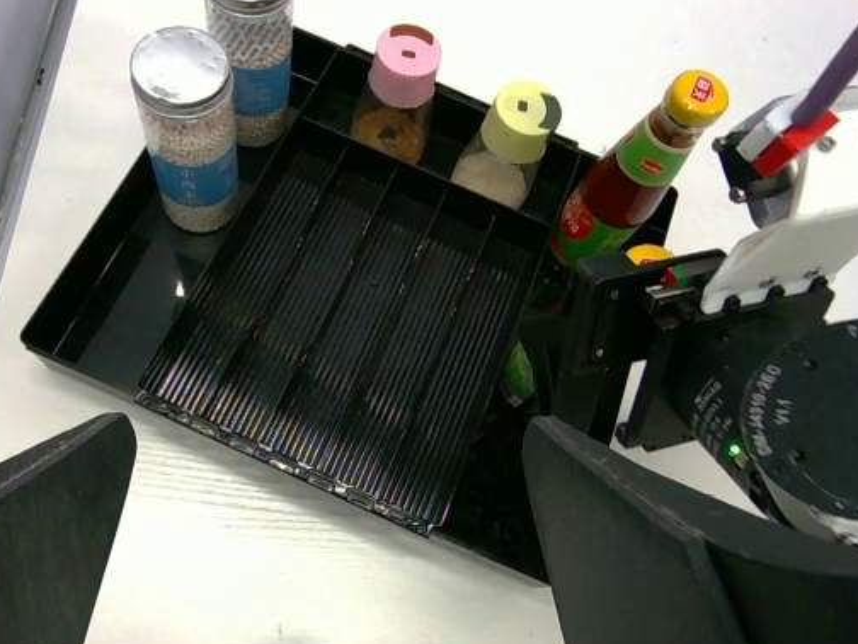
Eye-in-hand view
Is the black tray located at (x=329, y=360) still farther away than 100 millimeters along the line the tool tip is pointing? Answer yes or no.
yes

Side offset from my fingertips to the black tray located at (x=329, y=360) (millimetres)?
left by 13 millimeters

